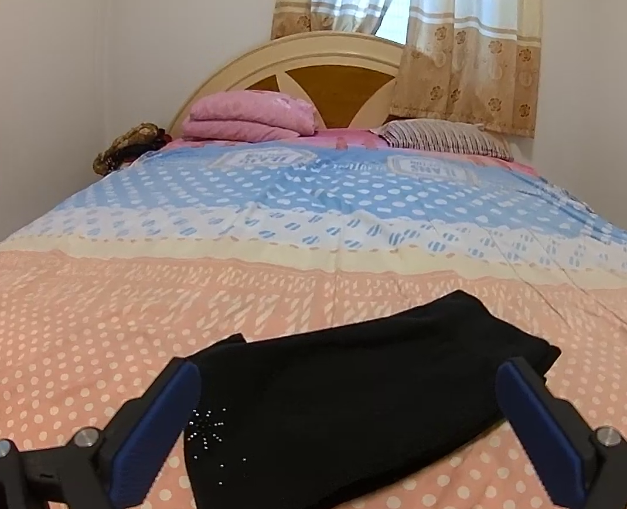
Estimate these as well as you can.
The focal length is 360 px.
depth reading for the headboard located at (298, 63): 5.6 feet
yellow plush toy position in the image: not in frame
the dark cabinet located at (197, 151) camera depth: no dark cabinet visible
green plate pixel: green plate not visible
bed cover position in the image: (64, 327)
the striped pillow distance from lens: 5.0 feet
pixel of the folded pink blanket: (251, 116)
